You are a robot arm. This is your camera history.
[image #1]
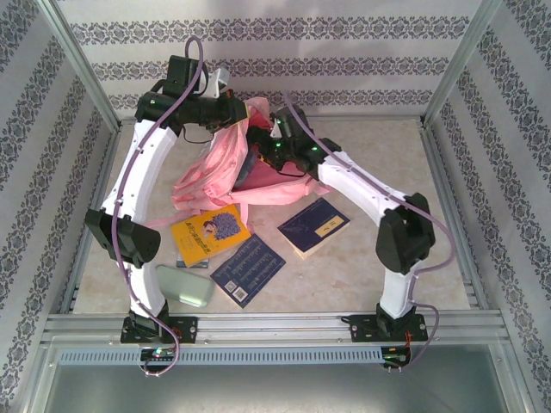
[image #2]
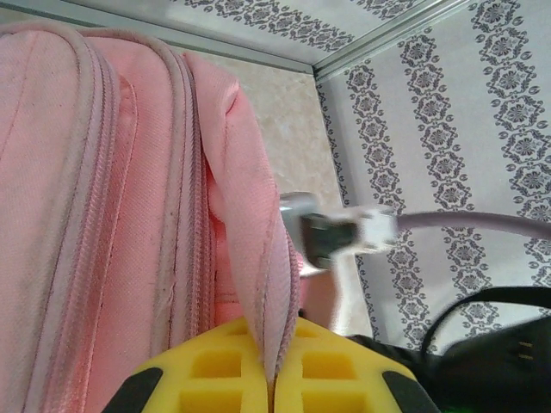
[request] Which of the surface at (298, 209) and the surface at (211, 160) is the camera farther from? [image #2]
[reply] The surface at (298, 209)
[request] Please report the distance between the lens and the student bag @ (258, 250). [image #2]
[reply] About 7.9 cm
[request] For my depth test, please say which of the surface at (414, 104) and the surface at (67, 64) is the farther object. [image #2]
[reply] The surface at (414, 104)
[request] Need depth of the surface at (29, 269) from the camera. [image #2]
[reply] About 10.0 cm
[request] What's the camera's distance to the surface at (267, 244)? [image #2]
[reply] About 7.9 cm
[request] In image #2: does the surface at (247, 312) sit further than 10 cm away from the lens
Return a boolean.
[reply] False
